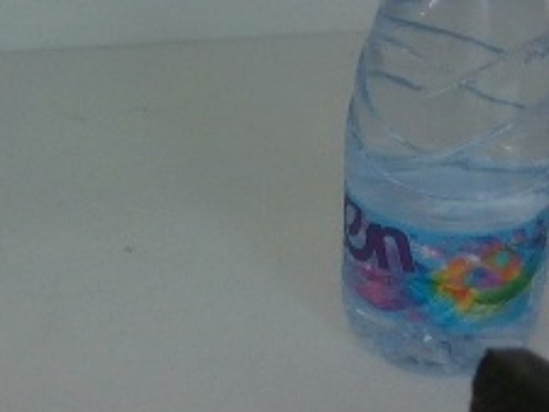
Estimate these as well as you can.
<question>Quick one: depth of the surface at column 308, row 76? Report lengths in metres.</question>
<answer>0.615</answer>
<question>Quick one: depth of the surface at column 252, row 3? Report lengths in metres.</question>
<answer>0.640</answer>
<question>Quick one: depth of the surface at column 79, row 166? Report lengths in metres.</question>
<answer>0.523</answer>
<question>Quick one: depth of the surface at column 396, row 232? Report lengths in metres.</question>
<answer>0.367</answer>
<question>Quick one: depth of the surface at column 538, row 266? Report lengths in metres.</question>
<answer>0.384</answer>
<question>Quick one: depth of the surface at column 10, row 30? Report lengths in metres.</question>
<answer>0.632</answer>
